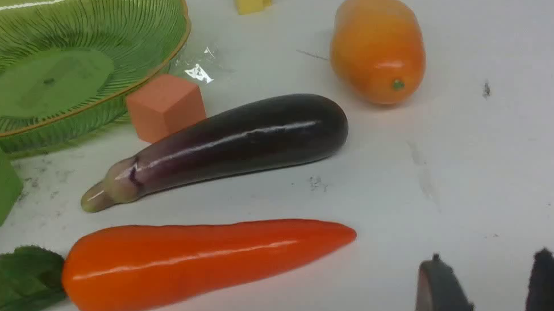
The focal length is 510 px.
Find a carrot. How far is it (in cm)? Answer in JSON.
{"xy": [137, 267], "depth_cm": 24.8}
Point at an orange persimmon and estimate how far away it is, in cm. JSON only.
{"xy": [377, 43], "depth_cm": 33.7}
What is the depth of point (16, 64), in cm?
44.6
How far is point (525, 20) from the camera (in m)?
0.444
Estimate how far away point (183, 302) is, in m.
0.266
